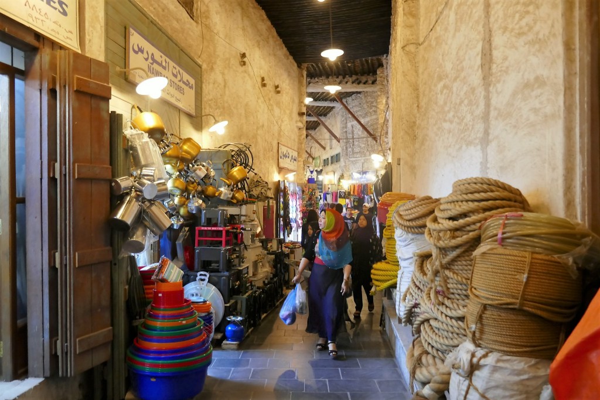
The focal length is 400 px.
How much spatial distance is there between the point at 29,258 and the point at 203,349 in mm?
1432

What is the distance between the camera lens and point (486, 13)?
289 centimetres

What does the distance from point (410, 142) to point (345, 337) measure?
304cm

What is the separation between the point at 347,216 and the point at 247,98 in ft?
13.0

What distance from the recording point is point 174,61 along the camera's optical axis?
4.77 meters

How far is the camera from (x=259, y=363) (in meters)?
4.17

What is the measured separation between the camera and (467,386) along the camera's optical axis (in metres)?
1.74

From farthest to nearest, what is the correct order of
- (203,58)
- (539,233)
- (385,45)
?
(385,45) → (203,58) → (539,233)

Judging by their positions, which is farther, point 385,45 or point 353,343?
point 385,45

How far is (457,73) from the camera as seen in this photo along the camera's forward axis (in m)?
3.59

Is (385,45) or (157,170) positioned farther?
(385,45)

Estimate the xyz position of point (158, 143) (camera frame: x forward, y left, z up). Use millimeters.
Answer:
(3855, 1379, 548)

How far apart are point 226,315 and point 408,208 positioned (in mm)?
2717

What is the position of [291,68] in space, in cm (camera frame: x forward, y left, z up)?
(1116, 24, 370)

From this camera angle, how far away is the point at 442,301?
2.18 meters

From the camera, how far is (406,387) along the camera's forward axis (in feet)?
11.8

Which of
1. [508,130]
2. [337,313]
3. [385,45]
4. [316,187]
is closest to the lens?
[508,130]

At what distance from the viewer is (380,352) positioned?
4.55 meters

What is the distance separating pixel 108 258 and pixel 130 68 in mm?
1942

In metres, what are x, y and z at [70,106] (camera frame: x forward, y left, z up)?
(2.61, 1.52, 0.62)

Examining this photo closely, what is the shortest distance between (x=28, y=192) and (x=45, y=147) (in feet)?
1.08

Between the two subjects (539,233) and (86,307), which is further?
(86,307)

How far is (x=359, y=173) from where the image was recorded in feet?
53.0
